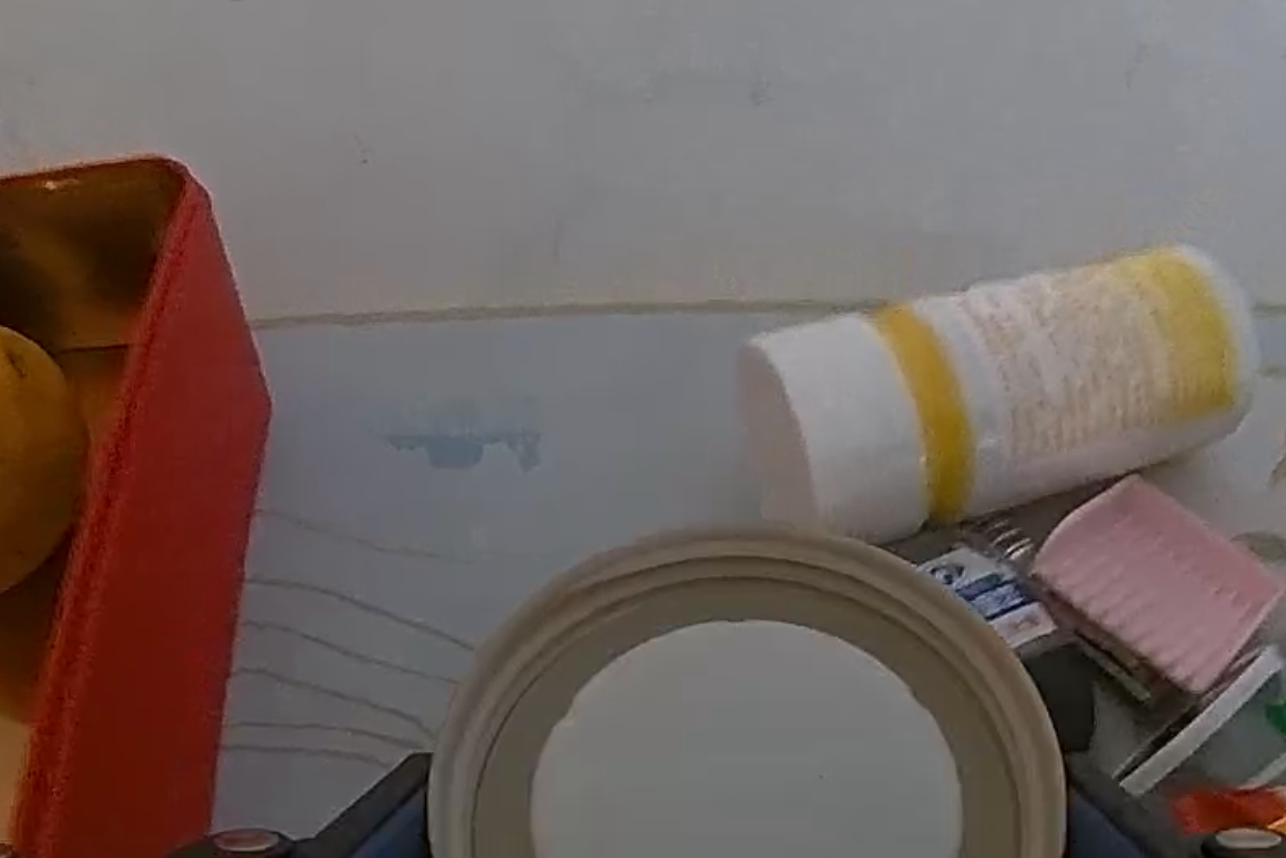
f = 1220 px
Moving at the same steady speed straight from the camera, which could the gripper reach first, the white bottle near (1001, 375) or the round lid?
The round lid

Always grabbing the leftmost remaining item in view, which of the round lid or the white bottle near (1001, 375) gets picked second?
The white bottle

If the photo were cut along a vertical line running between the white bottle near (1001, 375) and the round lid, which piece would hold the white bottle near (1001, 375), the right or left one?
Right

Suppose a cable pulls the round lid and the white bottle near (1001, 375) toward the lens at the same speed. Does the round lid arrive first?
Yes

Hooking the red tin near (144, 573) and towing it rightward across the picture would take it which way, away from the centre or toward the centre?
Toward the centre

